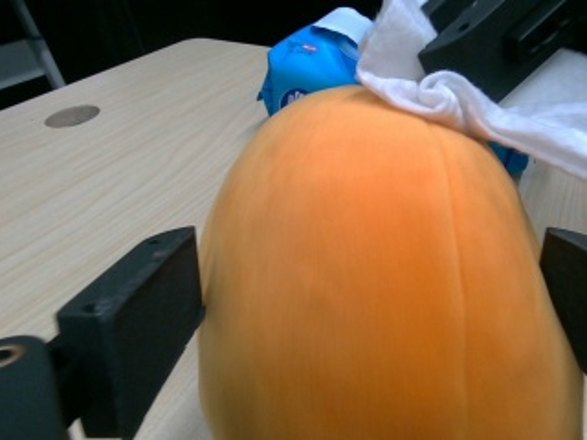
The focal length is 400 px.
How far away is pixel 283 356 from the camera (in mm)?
66

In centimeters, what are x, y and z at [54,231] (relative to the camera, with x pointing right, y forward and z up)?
(-15.4, 27.3, -0.8)

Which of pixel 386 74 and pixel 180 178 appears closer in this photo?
pixel 386 74

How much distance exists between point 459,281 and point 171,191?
26.2cm

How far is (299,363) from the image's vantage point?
0.065m

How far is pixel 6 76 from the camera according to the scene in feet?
5.739

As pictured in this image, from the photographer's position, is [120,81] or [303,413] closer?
[303,413]

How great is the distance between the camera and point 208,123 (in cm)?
37.4

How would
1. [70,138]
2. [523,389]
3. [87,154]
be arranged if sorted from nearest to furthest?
1. [523,389]
2. [87,154]
3. [70,138]

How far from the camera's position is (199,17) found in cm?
128.8

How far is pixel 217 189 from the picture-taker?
292 millimetres

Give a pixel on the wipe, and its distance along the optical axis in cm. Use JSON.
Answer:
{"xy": [531, 110], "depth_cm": 9.7}

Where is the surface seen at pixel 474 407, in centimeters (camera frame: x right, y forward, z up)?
(2.7, 5.8, -2.9)

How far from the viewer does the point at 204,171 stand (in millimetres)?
312

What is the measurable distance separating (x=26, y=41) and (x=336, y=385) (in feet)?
7.004

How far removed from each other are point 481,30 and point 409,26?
1.7 cm

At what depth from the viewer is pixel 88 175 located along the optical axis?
32.3 centimetres

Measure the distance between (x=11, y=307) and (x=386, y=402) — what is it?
0.235m
